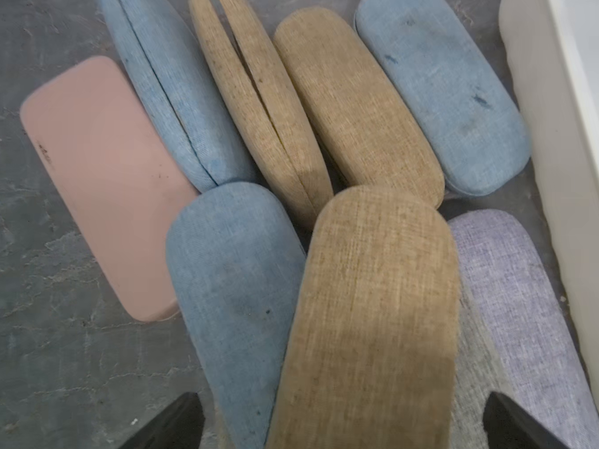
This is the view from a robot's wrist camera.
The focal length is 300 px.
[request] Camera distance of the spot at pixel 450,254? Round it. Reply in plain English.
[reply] The spot at pixel 450,254 sits 11 centimeters from the camera.
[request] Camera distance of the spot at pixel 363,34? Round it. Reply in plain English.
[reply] The spot at pixel 363,34 sits 21 centimeters from the camera.
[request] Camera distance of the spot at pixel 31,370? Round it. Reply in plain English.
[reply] The spot at pixel 31,370 sits 22 centimeters from the camera.
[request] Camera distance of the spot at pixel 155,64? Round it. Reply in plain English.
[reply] The spot at pixel 155,64 sits 18 centimeters from the camera.
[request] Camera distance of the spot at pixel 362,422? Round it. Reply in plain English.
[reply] The spot at pixel 362,422 sits 9 centimeters from the camera.
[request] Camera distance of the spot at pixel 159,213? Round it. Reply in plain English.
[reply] The spot at pixel 159,213 sits 19 centimeters from the camera.
